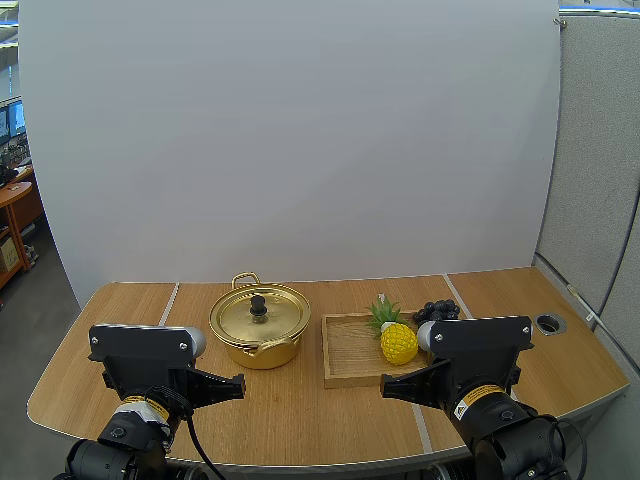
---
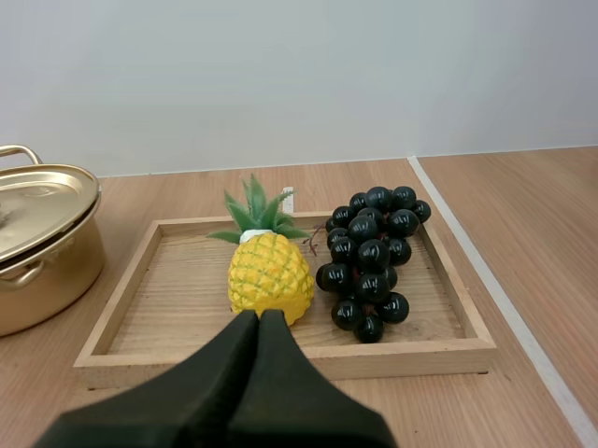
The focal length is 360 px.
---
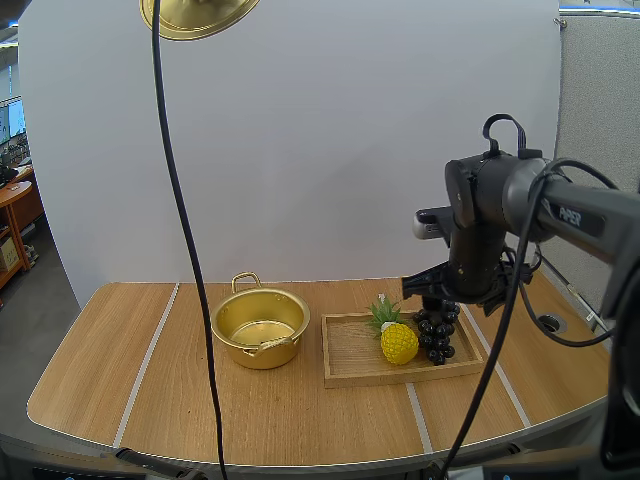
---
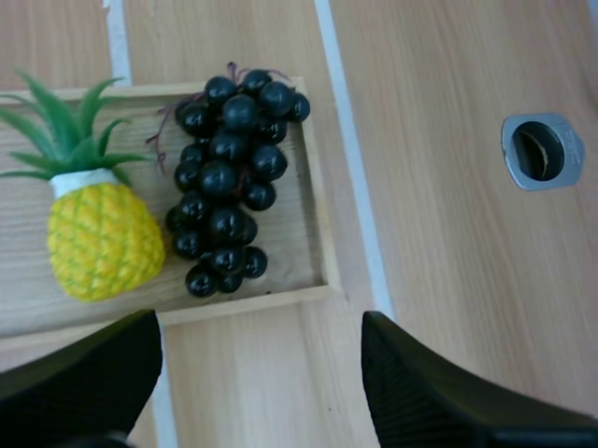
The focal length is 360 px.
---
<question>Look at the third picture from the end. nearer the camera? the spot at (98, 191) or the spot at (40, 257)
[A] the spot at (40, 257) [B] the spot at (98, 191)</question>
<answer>A</answer>
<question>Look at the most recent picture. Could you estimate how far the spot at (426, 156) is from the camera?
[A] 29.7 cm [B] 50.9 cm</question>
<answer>A</answer>
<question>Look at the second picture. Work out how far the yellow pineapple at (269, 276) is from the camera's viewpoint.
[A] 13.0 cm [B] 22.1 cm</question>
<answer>B</answer>
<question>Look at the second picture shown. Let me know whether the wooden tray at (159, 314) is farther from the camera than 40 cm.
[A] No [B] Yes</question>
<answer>A</answer>
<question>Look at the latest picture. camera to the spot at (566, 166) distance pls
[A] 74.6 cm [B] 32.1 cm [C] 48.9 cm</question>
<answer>B</answer>
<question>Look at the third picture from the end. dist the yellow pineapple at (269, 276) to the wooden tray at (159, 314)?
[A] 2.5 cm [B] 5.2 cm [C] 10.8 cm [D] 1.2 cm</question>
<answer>C</answer>
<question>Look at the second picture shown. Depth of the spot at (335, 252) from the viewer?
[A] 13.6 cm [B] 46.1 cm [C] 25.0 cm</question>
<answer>C</answer>
